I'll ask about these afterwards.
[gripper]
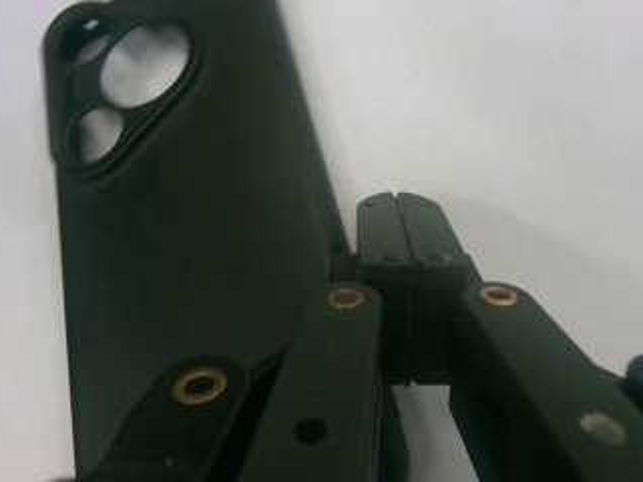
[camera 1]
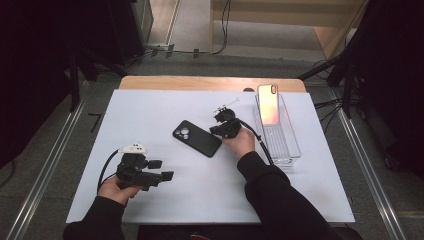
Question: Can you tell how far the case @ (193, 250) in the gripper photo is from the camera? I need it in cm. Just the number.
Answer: 11.0

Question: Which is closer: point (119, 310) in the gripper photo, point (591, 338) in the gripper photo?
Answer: point (591, 338) in the gripper photo

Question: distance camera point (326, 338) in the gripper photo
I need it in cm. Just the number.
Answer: 6.6

